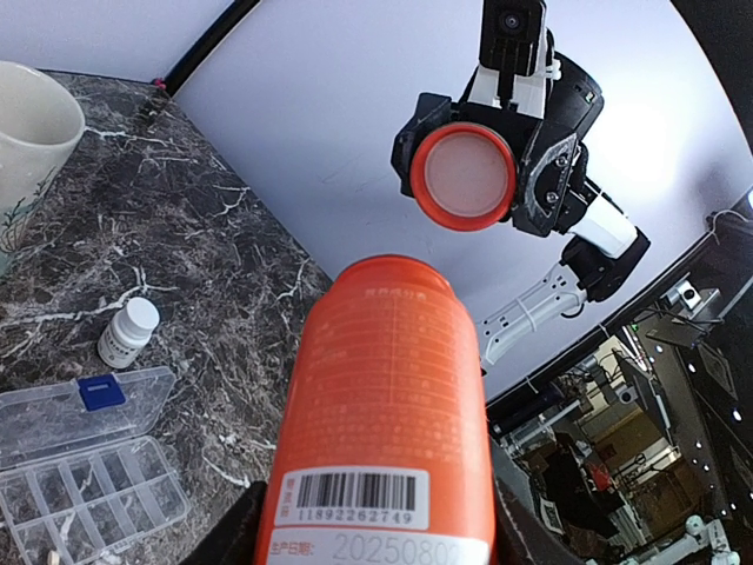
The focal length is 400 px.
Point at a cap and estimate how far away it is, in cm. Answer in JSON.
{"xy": [464, 161], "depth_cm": 17.7}
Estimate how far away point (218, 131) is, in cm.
76.3
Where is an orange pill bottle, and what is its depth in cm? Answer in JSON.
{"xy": [380, 482], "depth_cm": 6.3}
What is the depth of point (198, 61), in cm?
71.0
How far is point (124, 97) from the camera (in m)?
0.533
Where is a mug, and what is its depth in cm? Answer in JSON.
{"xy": [42, 124], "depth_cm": 20.7}
